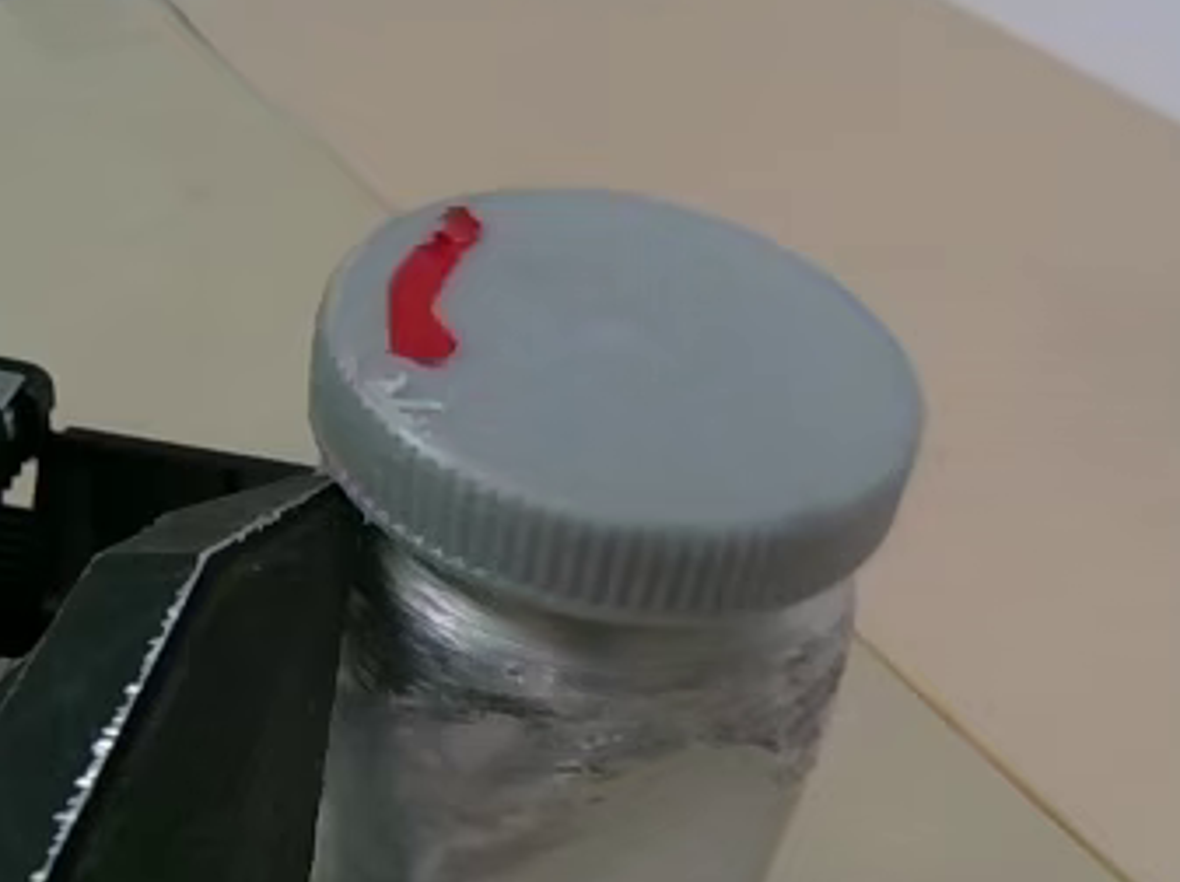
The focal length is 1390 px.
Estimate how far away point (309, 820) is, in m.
0.081
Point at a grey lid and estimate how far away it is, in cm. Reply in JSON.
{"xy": [670, 428], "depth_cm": 9.0}
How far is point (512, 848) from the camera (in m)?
0.101
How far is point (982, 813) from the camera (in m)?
0.312
